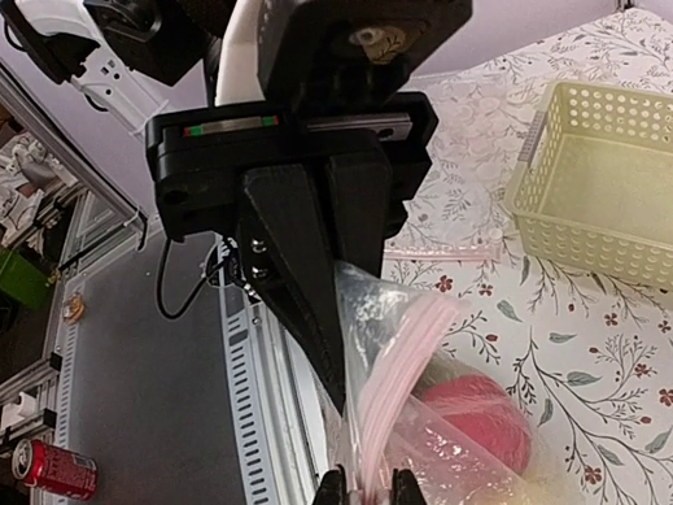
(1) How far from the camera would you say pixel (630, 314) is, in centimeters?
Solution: 35.1 cm
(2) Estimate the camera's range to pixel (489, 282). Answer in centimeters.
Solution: 43.7 cm
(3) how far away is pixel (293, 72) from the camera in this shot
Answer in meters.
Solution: 0.089 m
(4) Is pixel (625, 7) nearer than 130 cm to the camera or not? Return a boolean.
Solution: true
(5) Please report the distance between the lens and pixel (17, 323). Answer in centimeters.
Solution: 251.3 cm
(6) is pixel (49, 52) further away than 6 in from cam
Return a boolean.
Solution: true
